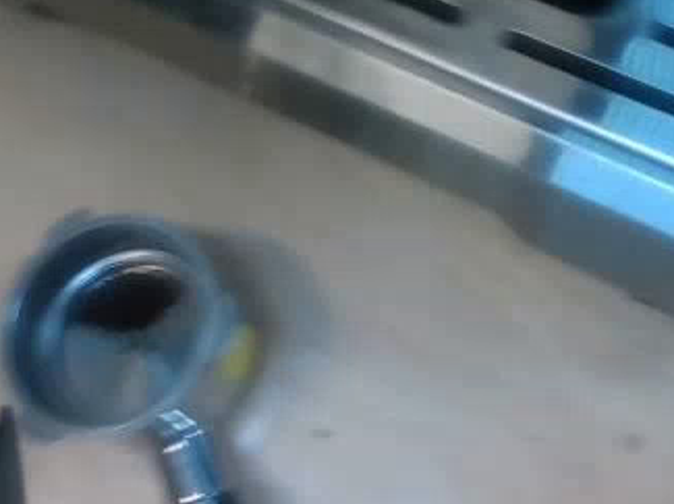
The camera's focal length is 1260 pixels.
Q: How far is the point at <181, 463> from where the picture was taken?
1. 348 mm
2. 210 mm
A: 1. 348 mm
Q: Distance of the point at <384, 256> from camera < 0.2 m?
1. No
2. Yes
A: 1. No
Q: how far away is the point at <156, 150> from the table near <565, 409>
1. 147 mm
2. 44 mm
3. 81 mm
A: 1. 147 mm
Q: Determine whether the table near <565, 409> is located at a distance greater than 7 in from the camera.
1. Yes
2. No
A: 1. Yes
